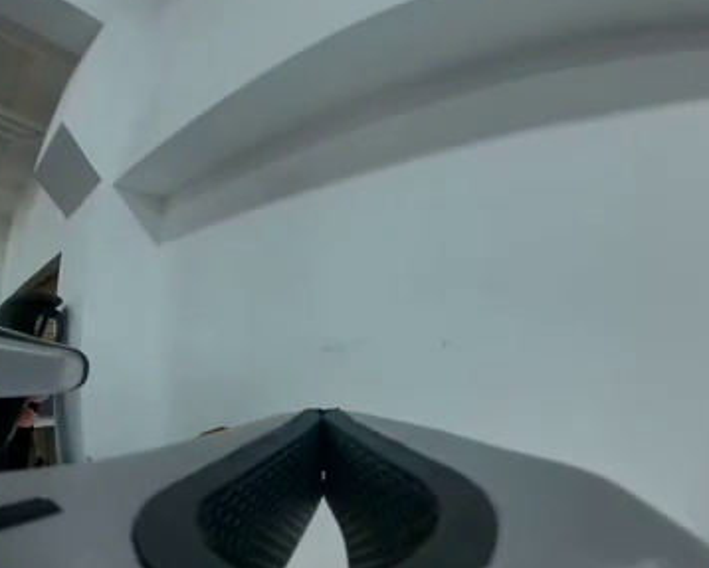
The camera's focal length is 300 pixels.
Not the pixel distance, the real one: how far is the spot at (60, 412) from the spot at (509, 416)?
a: 78.4 centimeters
b: 112.0 centimeters
Answer: b
For this photo, is the spot at (105, 70) or the spot at (377, 412) closer to the camera?
a: the spot at (377, 412)
b: the spot at (105, 70)
Answer: a
Tell me the distance from the viewpoint to the spot at (509, 416).
a: 64.6 centimeters
b: 20.2 centimeters
c: 36.1 centimeters
d: 11.3 centimeters
Answer: c
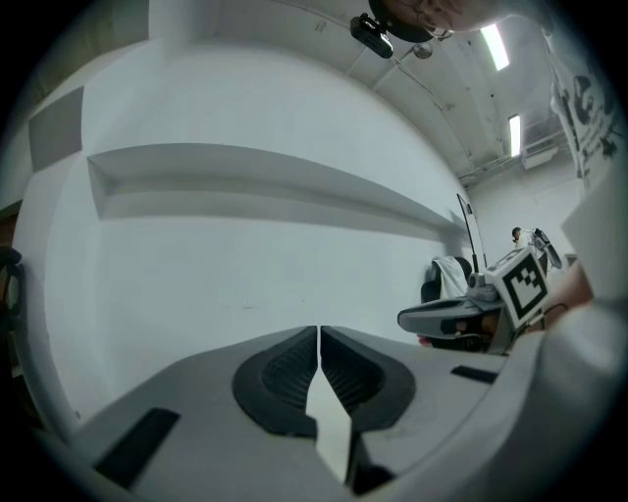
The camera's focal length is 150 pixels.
Not the pixel distance, the real one: how far is the spot at (343, 140) from the spot at (375, 237)?
a: 48.4 centimeters
b: 95.1 centimeters
Answer: a
For this photo, is the spot at (343, 140) or the spot at (227, 323) closer to the camera?
a: the spot at (227, 323)
b: the spot at (343, 140)
Answer: a
Tell me the distance from the viewpoint to the spot at (259, 251).
a: 27.7 centimeters
b: 77.8 centimeters
c: 16.6 centimeters
d: 46.4 centimeters
Answer: d
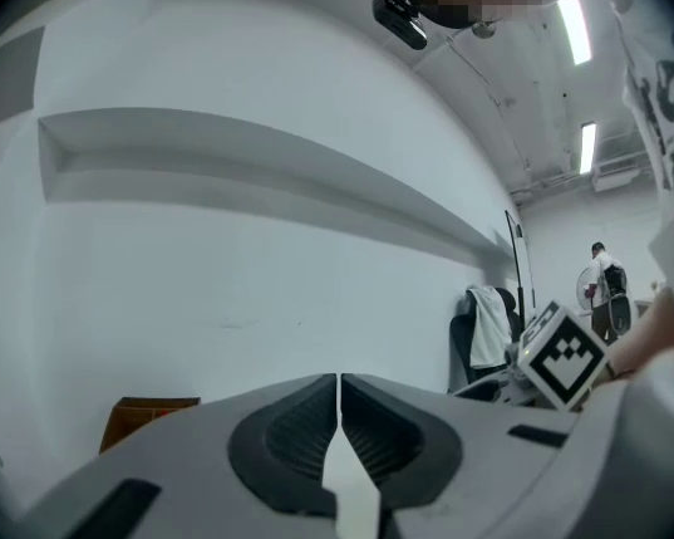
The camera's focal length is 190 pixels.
Not the pixel distance, the real one: how far is the spot at (319, 187) from the spot at (229, 249)?
a: 22.6 centimeters
b: 33.8 centimeters
c: 15.1 centimeters
Answer: b
For this photo, is the spot at (466, 300) or the spot at (319, 187) closer to the camera?
a: the spot at (466, 300)
b: the spot at (319, 187)
Answer: b
Tell me the distance from the viewpoint to the spot at (330, 246).
a: 24.5 centimeters
b: 37.6 centimeters
c: 57.6 centimeters
d: 16.0 centimeters
Answer: c
